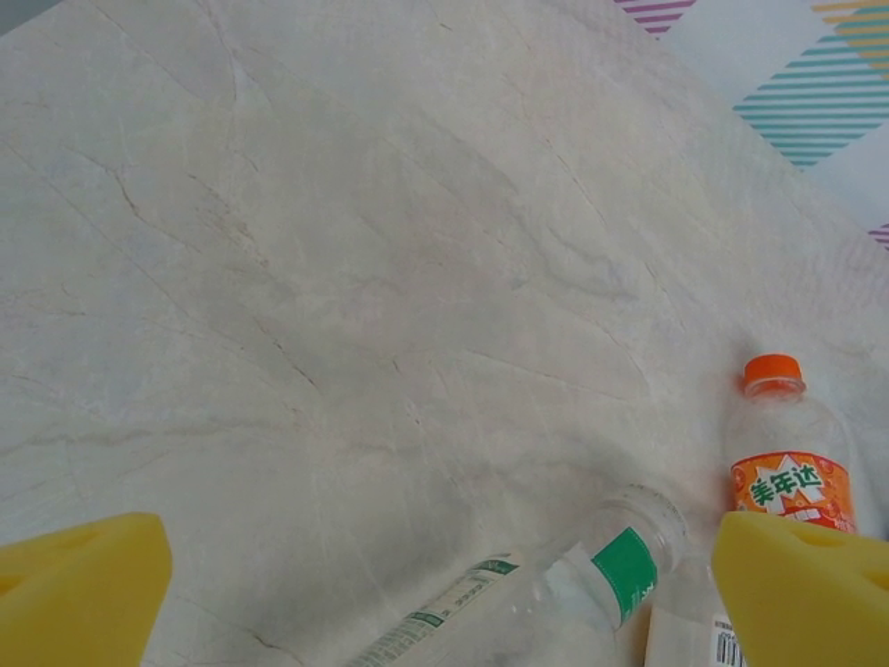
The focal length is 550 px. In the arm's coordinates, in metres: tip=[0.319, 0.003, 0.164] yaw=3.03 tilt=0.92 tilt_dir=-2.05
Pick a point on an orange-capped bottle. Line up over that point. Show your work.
Orange-capped bottle: pixel (789, 467)
Spot straight below the gripper: (282, 550)
Offset right in the picture ≈ 0.245 m
Offset up in the picture ≈ 0.039 m
Picture right, in the arm's axes = (cos(yaw), sin(yaw)) = (cos(3.03), sin(3.03)) = (-0.994, 0.111)
Picture up, in the arm's axes = (-sin(yaw), cos(yaw)) = (-0.111, -0.994)
Move = offset right · picture right + offset up · picture up = 0.245 · (-0.994, 0.111) + 0.039 · (-0.111, -0.994) = (-0.248, -0.012) m
Target = tip + move = (0.319, 0.003) + (-0.248, -0.012) = (0.071, -0.009) m
Length of the move = √((-0.248)² + (-0.012)²) = 0.248 m
Already lined up (within 0.02 m)? 0.248 ≥ 0.02, so no
